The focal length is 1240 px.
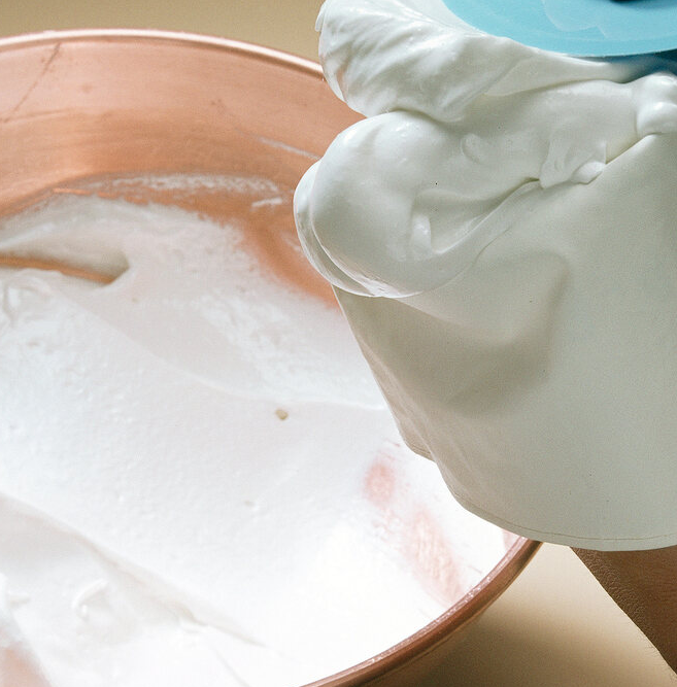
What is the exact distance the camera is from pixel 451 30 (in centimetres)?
38

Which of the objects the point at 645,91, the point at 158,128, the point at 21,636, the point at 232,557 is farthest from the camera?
the point at 158,128

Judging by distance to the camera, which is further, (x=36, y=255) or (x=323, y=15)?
(x=36, y=255)

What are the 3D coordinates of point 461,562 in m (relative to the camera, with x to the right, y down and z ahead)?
(0.07, 0.12, 0.70)

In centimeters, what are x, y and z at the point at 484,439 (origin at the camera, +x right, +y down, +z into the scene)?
(5, 3, 43)

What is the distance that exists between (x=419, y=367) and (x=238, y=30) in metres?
0.79

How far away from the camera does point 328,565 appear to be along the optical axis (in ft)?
2.31

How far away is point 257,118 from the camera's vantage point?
811 millimetres

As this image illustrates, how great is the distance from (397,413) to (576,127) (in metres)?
0.16

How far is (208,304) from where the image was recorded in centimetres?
85

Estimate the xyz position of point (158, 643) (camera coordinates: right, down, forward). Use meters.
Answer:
(-0.09, 0.16, 0.65)

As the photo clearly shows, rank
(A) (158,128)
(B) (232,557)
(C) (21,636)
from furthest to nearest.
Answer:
(A) (158,128) > (B) (232,557) > (C) (21,636)

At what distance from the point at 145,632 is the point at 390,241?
0.36 m

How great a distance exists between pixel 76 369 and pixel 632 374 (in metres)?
0.48

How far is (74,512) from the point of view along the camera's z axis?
718 mm

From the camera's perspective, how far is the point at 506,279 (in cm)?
38

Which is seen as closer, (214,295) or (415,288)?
(415,288)

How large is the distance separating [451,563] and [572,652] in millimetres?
105

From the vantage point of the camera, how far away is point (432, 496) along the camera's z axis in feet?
2.41

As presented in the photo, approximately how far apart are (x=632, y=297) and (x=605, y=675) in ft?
1.37

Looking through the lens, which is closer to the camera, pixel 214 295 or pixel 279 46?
pixel 214 295

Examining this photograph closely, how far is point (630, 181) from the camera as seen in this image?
14.4 inches

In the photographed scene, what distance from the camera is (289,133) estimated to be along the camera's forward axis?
2.64ft
